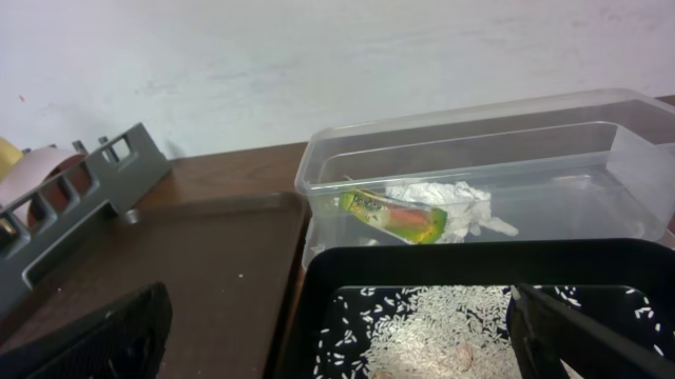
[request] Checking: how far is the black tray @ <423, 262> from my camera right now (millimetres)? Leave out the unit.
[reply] 295
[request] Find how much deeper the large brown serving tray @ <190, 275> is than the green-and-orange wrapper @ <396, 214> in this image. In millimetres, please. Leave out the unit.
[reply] 60
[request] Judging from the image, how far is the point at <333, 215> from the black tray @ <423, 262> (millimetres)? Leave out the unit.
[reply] 87
